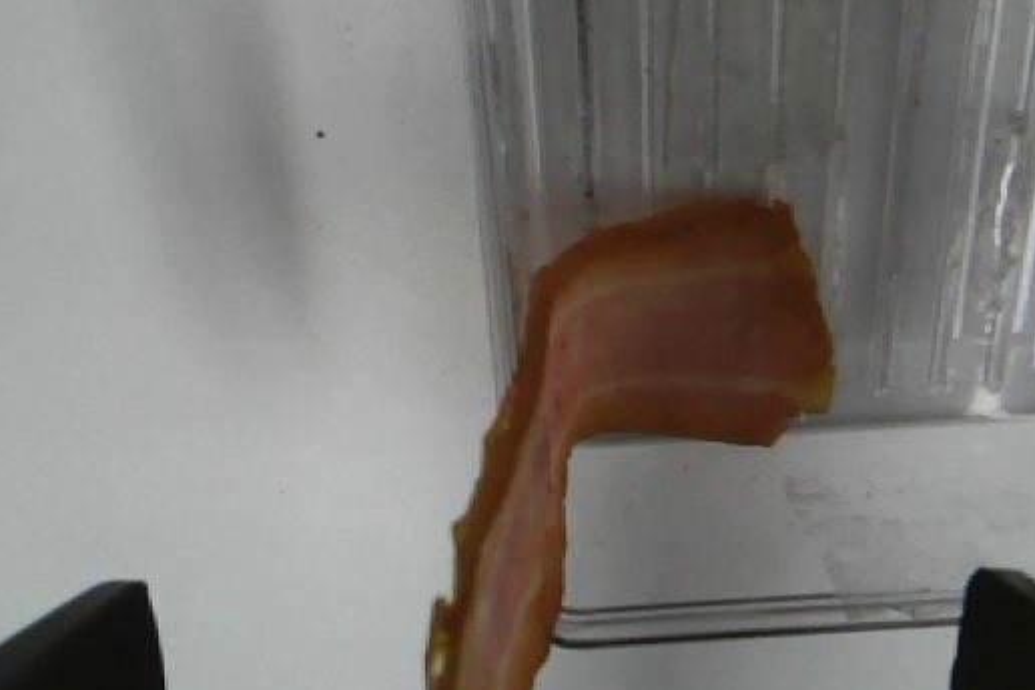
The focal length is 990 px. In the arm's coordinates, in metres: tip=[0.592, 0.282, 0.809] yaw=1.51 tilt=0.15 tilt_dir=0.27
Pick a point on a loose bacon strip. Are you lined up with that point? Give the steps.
Loose bacon strip: at (624, 341)
Where the gripper would land: (552, 584)
Gap right in the image ~ 0.016 m
Gap up in the image ~ 0.007 m
Image right, in the arm's axes = (cos(yaw), sin(yaw)) = (cos(1.51), sin(1.51)) = (0.061, 0.998)
Image up, in the arm's axes = (-sin(yaw), cos(yaw)) = (-0.998, 0.061)
Move = gap right * image right + gap up * image up = 0.016 * (0.061, 0.998) + 0.007 * (-0.998, 0.061) = (-0.006, 0.016) m
Target = tip + move = (0.592, 0.282) + (-0.006, 0.016) = (0.586, 0.298) m
Length of the move = sqrt((-0.006)**2 + 0.016**2) = 0.017 m
Lined up (within 0.02 m)? 0.017 < 0.02, so yes
